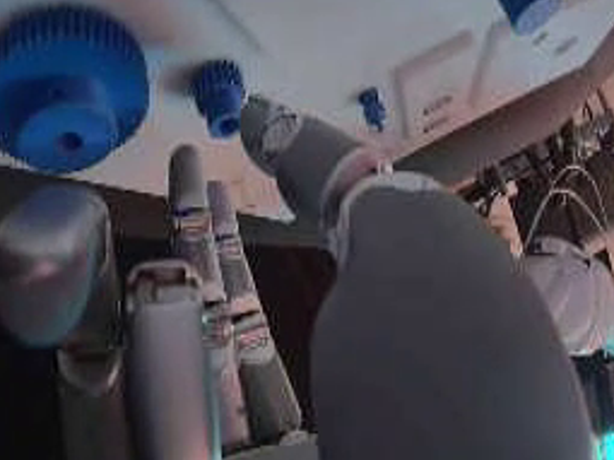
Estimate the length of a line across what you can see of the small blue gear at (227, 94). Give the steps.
Real size: about 2.1 cm
Opposite edges: (197, 110), (245, 86)
Size in pixels = sqrt((245 - 197)^2 + (110 - 86)^2) = 54 px
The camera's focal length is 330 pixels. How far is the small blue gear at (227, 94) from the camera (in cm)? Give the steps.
Depth = focal length * real size / size in pixels = 330 * 2.1 / 54 = 12.8 cm
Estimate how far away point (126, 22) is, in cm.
8.7
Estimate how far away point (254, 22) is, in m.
0.11
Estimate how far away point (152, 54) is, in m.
0.10
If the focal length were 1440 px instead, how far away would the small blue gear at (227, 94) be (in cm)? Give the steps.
Depth = focal length * real size / size in pixels = 1440 * 2.1 / 54 = 56.0 cm
